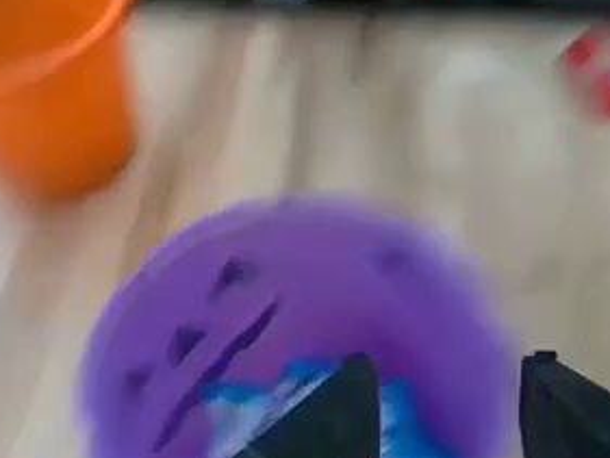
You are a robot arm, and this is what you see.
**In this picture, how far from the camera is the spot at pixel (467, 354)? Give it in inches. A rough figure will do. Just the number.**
12

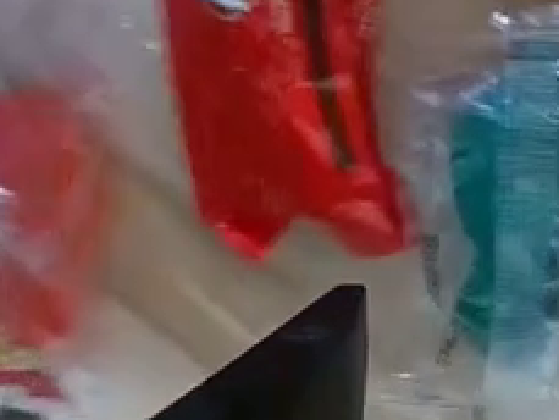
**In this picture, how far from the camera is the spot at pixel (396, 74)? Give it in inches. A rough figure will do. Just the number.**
5

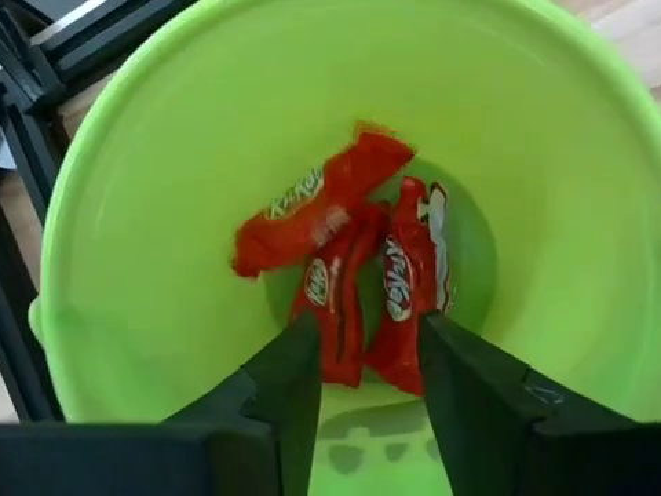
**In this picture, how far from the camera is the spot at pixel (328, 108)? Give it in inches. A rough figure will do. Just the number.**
5

